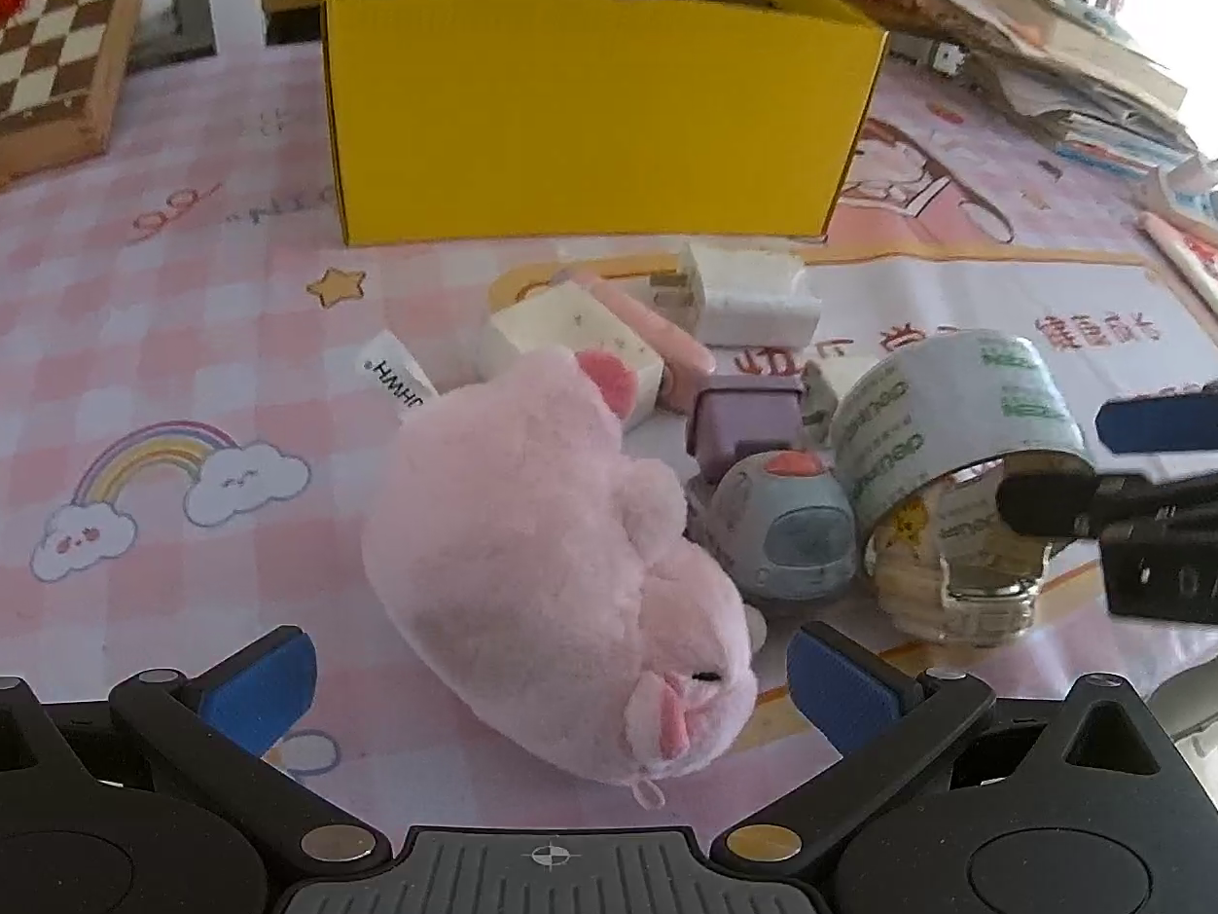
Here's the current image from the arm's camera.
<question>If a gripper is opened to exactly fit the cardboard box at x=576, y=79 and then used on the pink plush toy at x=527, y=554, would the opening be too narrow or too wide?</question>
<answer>too wide</answer>
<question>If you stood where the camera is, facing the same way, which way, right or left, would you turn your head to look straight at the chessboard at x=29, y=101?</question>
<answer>left</answer>
